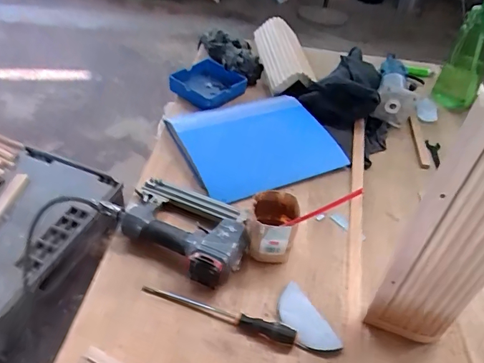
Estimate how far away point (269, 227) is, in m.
0.641
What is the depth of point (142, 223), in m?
0.671
